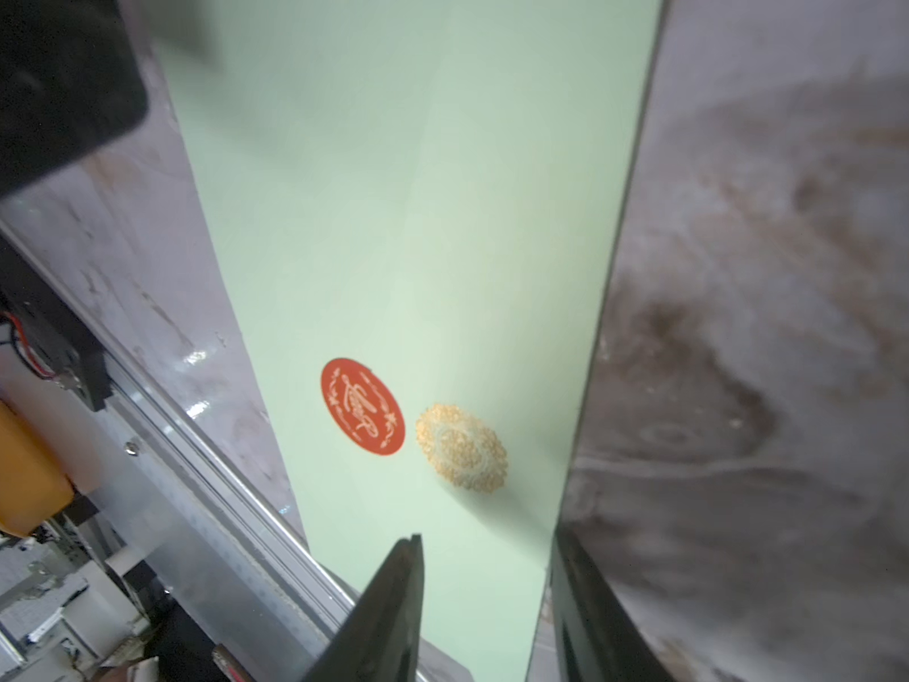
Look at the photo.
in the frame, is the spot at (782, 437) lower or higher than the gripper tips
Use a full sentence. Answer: The spot at (782, 437) is higher in the frame.
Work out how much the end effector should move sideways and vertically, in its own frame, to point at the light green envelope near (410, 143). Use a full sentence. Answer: The sideways and vertical offset from the gripper's axis to the light green envelope near (410, 143) is 14 millimeters left and 86 millimeters up.
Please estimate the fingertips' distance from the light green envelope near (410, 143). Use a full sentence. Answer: From the fingertips, the distance to the light green envelope near (410, 143) comes to 88 millimeters.
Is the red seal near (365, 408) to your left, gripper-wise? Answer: yes
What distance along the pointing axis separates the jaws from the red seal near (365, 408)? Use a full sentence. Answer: Ignoring sideways offset, the red seal near (365, 408) is ahead of the fingertips along the gripper's axis by 28 millimeters.
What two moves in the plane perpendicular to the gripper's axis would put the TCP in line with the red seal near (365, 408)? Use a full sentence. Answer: To center the red seal near (365, 408) on the tool axis, the gripper moves 36 millimeters left and 22 millimeters up.
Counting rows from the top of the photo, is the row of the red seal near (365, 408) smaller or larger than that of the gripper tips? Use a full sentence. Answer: The row number is smaller for the red seal near (365, 408).
